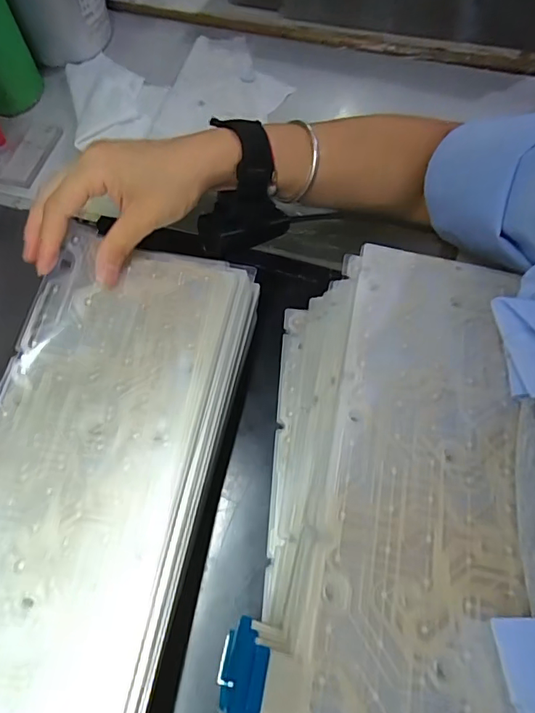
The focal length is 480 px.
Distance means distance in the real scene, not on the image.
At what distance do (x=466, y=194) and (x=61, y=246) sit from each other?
278 mm

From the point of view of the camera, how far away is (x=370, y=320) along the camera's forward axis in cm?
29.5

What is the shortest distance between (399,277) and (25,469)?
25.4 cm

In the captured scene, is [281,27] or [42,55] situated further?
[281,27]

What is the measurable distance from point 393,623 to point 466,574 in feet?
0.139

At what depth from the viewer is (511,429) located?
0.270m

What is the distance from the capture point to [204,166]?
318 millimetres

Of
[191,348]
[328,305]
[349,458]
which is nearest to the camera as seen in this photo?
[349,458]

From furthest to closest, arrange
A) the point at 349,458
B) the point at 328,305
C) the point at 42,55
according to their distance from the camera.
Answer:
the point at 42,55
the point at 328,305
the point at 349,458

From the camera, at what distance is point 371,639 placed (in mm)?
223

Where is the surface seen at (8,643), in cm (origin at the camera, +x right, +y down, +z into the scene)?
(-12.7, 14.0, 24.0)

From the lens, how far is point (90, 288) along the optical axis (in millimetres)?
330

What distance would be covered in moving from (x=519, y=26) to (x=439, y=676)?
2.019 ft

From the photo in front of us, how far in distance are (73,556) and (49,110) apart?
0.482 meters

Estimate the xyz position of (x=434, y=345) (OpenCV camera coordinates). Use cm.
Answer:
(9.9, -0.8, 29.2)

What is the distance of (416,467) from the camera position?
259mm

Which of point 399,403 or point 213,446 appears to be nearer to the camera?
point 399,403

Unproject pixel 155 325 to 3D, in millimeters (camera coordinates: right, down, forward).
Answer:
(-77, -22, 324)

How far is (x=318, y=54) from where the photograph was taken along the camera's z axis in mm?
562

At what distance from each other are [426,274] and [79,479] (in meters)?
0.246

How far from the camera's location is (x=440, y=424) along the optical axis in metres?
0.270

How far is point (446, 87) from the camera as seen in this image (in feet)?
1.720

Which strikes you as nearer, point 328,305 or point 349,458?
point 349,458
